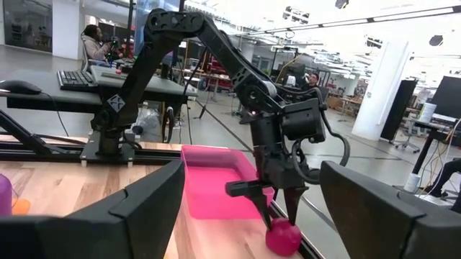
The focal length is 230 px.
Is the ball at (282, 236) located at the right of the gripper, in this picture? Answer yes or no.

yes

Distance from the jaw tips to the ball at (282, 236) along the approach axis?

229mm

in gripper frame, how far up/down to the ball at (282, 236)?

down: 271mm

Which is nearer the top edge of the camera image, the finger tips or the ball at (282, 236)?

the finger tips

